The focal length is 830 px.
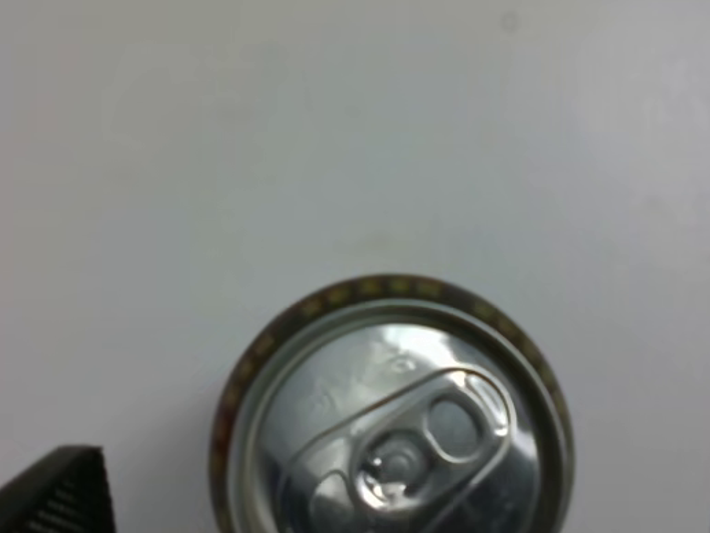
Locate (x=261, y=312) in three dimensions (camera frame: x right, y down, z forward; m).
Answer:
(-0.027, 0.013, 0.238)

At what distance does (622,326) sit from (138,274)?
13.7 cm

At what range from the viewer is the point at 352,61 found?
0.803ft

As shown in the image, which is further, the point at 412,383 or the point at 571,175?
the point at 571,175

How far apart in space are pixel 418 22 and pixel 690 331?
0.117m

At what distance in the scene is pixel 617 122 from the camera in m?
0.241

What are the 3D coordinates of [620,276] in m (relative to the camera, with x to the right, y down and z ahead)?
(0.075, 0.003, 0.236)

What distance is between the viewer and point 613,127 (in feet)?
0.791

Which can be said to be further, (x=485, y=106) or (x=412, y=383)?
(x=485, y=106)

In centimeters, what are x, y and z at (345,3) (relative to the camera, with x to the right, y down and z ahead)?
(-0.3, -7.7, 24.6)

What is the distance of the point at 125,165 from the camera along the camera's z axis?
243mm

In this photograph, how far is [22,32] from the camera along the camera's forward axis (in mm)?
248

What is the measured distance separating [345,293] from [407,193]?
4.03 inches

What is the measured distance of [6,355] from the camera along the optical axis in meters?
0.232

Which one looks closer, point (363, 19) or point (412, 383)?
point (412, 383)

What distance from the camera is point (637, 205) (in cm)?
23.8

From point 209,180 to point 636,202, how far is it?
0.122 m

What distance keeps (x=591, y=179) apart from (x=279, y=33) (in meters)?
0.100

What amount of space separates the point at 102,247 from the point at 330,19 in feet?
0.305

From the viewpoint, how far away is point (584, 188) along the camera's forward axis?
0.240 metres

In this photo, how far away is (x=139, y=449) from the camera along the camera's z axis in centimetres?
22.7
